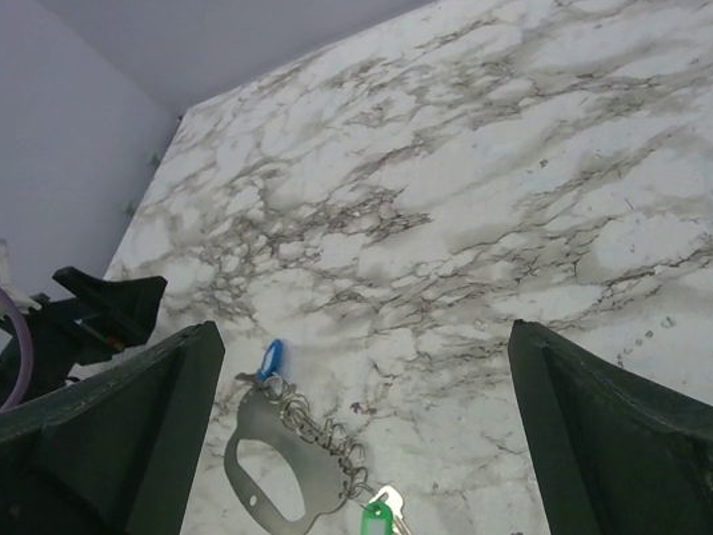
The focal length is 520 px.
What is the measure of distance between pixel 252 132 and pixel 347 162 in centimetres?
22.6

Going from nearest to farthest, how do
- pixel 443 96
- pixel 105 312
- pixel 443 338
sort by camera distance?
pixel 443 338
pixel 105 312
pixel 443 96

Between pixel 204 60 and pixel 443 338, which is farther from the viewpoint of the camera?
pixel 204 60

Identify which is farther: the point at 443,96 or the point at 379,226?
the point at 443,96

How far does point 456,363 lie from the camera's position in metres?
0.372

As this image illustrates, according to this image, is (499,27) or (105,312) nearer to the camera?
(105,312)

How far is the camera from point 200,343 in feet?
0.449

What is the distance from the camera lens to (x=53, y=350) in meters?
0.463

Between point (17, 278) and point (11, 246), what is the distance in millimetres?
46

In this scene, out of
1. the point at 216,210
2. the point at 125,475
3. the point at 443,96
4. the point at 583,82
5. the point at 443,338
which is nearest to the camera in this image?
the point at 125,475

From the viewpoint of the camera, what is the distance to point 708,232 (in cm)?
31.3

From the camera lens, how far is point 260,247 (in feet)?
1.922

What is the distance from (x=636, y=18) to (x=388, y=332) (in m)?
0.343

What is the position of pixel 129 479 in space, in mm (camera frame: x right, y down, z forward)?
(-43, 40, 100)

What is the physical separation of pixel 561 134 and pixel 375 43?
1.105 ft

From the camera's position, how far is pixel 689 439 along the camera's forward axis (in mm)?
65

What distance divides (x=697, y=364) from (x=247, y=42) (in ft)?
2.405

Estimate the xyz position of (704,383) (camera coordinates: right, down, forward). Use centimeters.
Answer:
(19.2, 6.4, 27.6)

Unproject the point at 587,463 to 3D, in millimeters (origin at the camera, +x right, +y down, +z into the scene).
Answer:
(43, 36, 94)

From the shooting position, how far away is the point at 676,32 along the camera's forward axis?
1.320 ft

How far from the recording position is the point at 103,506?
0.299ft

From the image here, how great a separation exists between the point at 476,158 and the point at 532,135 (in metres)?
0.051

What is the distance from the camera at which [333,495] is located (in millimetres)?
378
